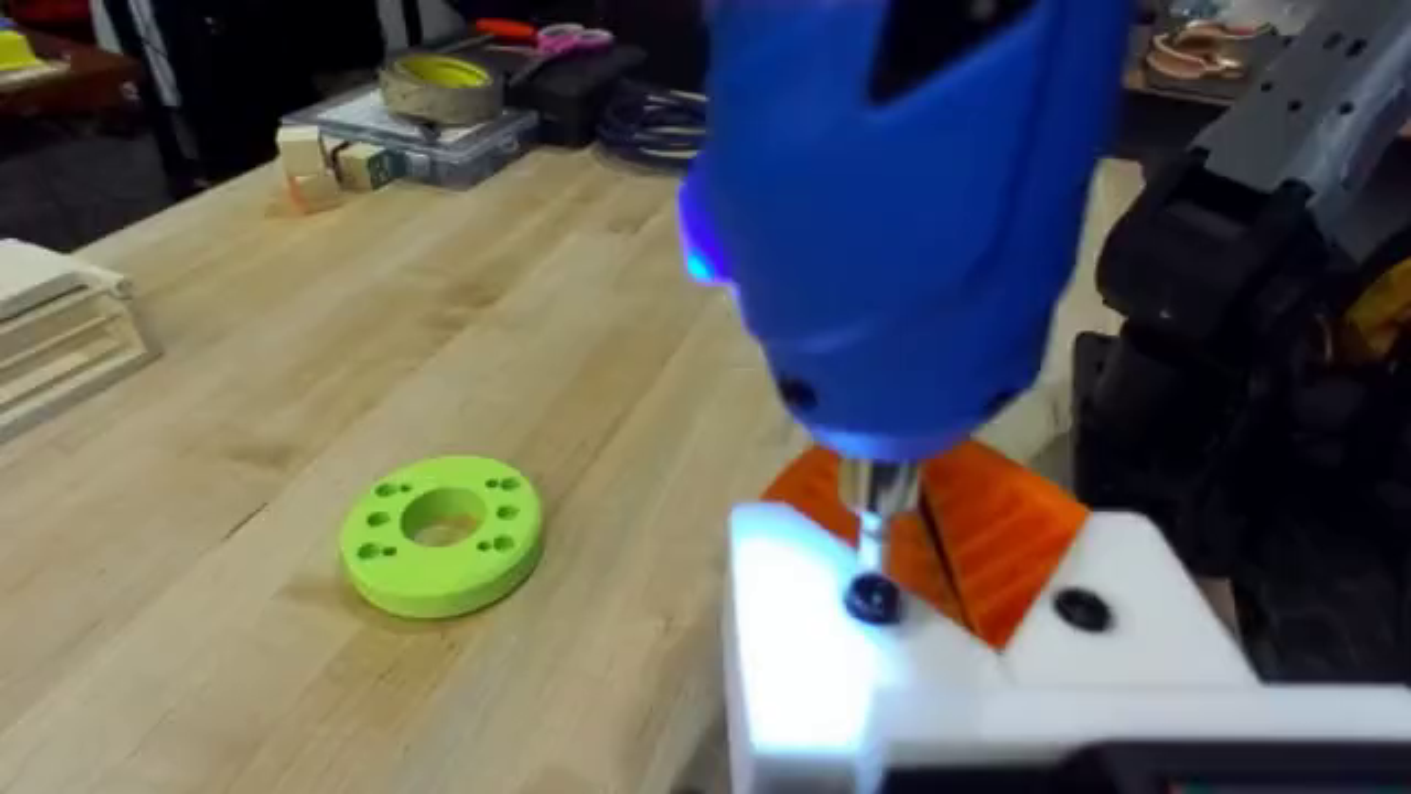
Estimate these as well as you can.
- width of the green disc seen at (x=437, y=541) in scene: 8.7 cm.
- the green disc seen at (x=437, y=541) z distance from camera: 37.6 cm.
